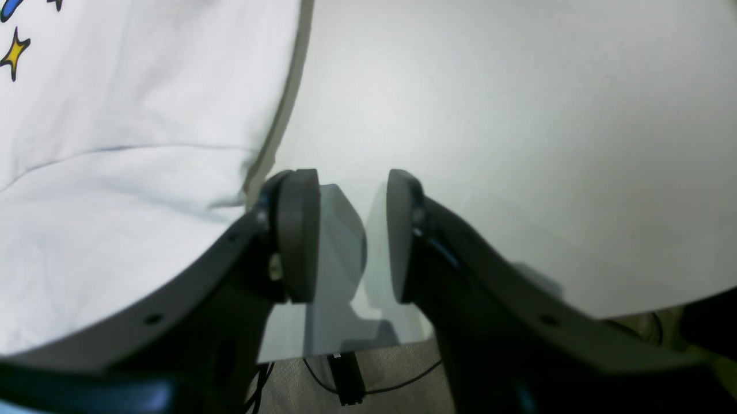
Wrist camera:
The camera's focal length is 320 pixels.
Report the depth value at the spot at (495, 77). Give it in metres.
0.116 metres

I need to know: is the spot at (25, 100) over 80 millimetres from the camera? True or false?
true

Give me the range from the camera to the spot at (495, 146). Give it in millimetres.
117 millimetres

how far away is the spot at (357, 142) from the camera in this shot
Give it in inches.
5.0 inches

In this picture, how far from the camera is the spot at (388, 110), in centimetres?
12.4 centimetres

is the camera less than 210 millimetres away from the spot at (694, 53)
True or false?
true

